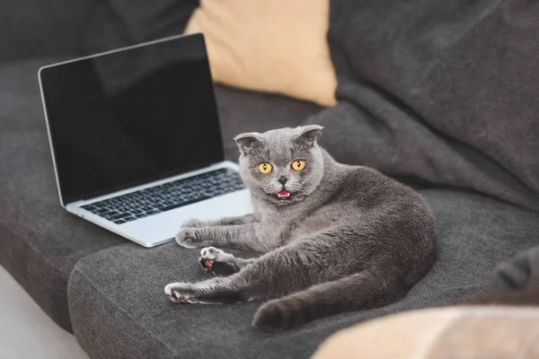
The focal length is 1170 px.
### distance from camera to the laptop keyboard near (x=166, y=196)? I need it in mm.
1716

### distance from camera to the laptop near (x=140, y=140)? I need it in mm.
1768

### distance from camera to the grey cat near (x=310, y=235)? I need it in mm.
1452

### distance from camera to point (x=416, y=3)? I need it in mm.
1756

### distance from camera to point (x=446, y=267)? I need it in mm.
1462

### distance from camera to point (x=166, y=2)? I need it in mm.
2211

